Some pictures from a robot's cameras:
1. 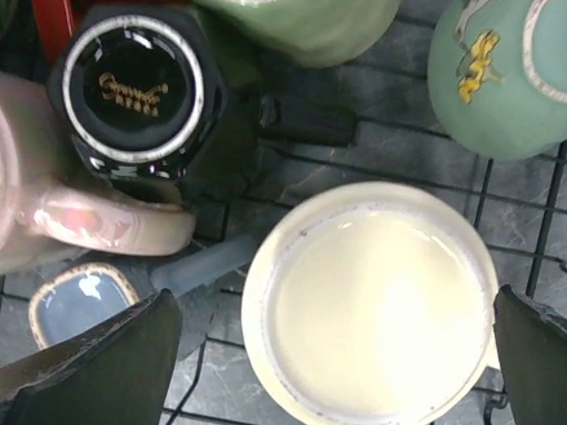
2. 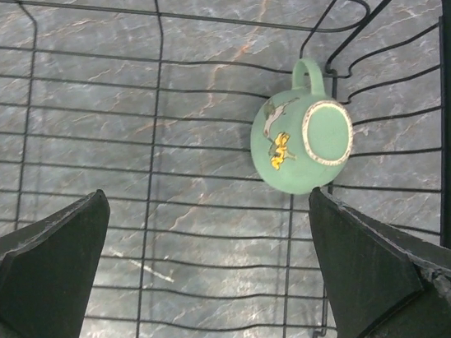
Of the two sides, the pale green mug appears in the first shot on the right.
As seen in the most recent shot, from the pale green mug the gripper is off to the left.
